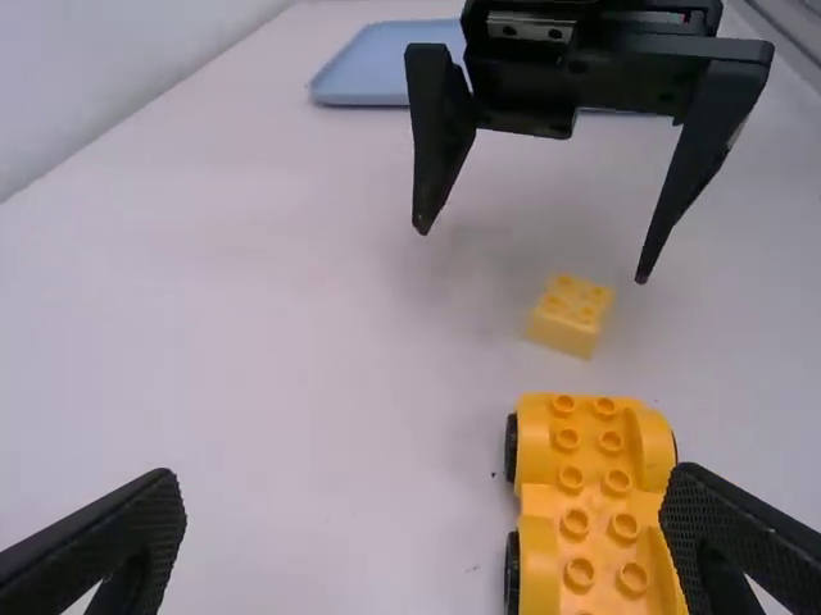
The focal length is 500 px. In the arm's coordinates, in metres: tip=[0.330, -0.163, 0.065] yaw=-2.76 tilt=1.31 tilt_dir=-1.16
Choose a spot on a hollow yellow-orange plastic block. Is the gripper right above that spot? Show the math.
Hollow yellow-orange plastic block: pixel (566, 320)
Going straight down, the gripper lands: below the picture
Offset right in the picture ≈ 0.060 m
Offset up in the picture ≈ 0.129 m
Picture right, in the arm's axes = (cos(yaw), sin(yaw)) = (cos(-2.76), sin(-2.76)) = (-0.928, -0.372)
Picture up, in the arm's axes = (-sin(yaw), cos(yaw)) = (0.372, -0.928)
Move = offset right · picture right + offset up · picture up = 0.060 · (-0.928, -0.372) + 0.129 · (0.372, -0.928) = (-0.008, -0.142) m
New position = tip + move = (0.330, -0.163) + (-0.008, -0.142) = (0.322, -0.305) m
Length of the move = √((-0.008)² + (-0.142)²) = 0.142 m
Lined up (within 0.02 m)? 0.142 ≥ 0.02, so no
